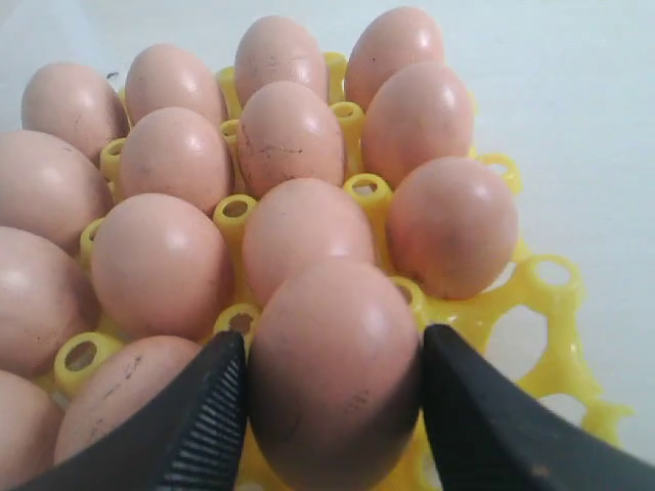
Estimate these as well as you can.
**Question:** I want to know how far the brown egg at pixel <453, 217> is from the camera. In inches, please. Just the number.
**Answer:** 6

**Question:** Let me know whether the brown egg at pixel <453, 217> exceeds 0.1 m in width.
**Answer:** no

